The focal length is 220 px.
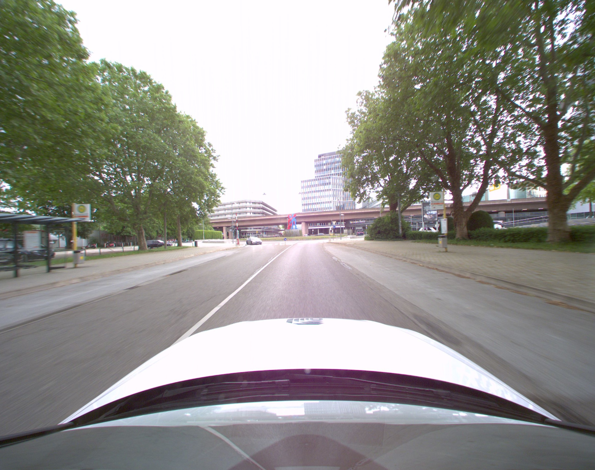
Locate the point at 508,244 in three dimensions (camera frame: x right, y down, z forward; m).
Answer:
(12.80, 0.70, 13.81)

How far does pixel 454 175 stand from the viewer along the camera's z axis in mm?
19824

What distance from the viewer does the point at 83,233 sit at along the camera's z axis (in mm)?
37742

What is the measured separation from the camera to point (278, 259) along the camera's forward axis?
45.5 feet

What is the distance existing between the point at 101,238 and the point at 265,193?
40844mm

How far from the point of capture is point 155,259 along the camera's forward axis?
15.7 m

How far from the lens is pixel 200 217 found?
116 ft

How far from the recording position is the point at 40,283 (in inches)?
318

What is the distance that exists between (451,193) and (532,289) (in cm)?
1772

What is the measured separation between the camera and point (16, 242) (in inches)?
363

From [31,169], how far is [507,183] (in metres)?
37.3

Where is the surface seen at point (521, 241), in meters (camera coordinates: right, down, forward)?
(14.77, 0.53, 14.97)

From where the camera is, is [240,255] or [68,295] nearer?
[68,295]

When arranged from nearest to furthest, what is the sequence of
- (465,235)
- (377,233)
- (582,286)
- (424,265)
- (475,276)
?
(582,286) → (475,276) → (424,265) → (465,235) → (377,233)

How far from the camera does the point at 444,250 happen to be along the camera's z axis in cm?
1267

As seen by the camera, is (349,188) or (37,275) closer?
(37,275)

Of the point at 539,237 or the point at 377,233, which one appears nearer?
the point at 539,237

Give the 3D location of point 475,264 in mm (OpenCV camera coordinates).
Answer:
(6235, 1098, 8007)

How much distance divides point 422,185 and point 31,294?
1136 inches

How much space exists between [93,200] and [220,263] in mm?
19906

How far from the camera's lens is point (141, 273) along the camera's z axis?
35.3ft

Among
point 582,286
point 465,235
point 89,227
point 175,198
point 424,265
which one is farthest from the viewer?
point 89,227

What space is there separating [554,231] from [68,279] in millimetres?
23400
